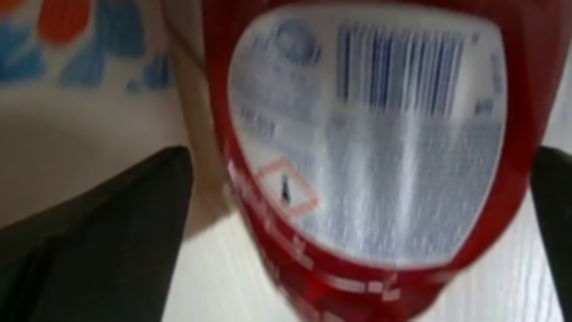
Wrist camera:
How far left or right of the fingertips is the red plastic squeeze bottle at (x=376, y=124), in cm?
Right 0.4 centimetres
